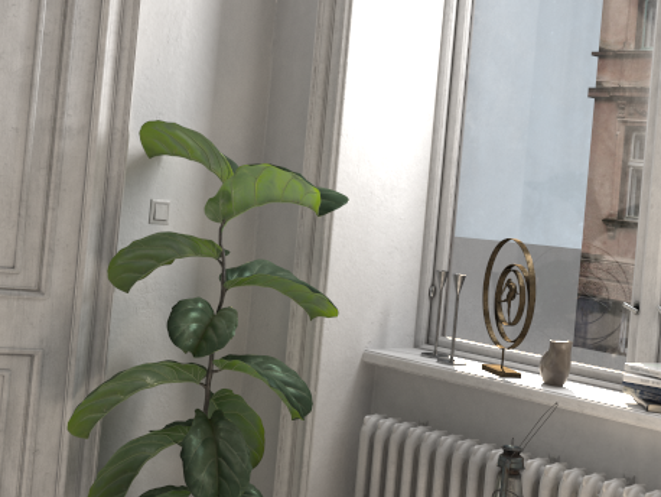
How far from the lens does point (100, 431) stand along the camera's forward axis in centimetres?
399

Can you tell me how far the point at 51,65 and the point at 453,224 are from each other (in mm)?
1500

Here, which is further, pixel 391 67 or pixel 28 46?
pixel 391 67

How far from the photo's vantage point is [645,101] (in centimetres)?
396

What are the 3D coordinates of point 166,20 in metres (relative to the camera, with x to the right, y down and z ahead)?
(-0.53, -0.73, 4.07)

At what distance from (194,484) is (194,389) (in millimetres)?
717

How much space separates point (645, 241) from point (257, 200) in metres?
1.18

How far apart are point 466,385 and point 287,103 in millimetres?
1116

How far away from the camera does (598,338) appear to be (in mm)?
4067

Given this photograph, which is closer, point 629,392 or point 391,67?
point 629,392

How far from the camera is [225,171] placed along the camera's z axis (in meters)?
3.85

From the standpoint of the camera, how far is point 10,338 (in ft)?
12.7

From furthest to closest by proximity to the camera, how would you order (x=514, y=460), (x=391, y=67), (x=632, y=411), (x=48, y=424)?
(x=391, y=67) → (x=48, y=424) → (x=632, y=411) → (x=514, y=460)

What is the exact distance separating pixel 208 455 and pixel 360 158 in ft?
3.73

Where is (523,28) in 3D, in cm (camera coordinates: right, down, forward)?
(65, -74, 429)

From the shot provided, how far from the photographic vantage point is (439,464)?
396 centimetres

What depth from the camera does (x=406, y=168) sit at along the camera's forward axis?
441 cm

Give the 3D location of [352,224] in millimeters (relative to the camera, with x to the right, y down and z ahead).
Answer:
(73, -80, 4249)

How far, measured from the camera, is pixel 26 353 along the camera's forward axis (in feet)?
12.8

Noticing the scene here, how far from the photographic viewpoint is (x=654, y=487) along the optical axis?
3.66m

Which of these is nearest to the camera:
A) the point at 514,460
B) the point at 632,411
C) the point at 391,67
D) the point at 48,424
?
the point at 514,460

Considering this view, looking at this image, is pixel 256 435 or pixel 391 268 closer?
pixel 256 435

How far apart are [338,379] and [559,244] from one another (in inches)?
33.2
